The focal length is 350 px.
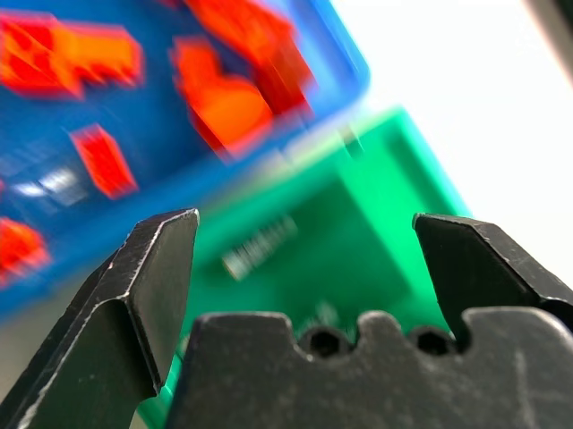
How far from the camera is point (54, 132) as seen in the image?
0.18 m

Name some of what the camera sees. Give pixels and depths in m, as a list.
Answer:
- blurred battery [258, 248]: 0.186 m

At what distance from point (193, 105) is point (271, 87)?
0.137ft

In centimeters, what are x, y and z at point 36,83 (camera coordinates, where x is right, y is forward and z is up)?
(-12.4, 17.6, 6.6)

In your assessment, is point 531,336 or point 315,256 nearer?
point 531,336

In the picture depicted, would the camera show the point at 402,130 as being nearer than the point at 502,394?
No

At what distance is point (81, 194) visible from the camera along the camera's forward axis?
0.585ft

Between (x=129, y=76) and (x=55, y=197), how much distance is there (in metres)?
0.07

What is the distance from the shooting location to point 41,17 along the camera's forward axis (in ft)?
0.60

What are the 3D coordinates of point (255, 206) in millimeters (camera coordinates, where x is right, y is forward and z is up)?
(-12, 153, 3)

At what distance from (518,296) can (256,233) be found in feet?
0.44

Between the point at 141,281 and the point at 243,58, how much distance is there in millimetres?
171

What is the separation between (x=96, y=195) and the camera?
0.18m

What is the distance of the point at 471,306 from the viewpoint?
0.08m

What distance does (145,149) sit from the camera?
0.612 ft

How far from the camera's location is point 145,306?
0.204 feet

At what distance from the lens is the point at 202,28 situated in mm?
200

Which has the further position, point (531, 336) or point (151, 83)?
point (151, 83)
